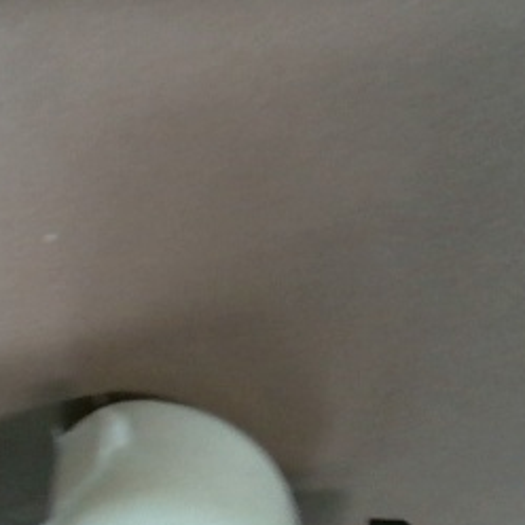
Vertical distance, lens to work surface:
4.8 in
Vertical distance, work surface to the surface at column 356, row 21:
0.0 in
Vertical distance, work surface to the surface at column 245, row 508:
0.9 in
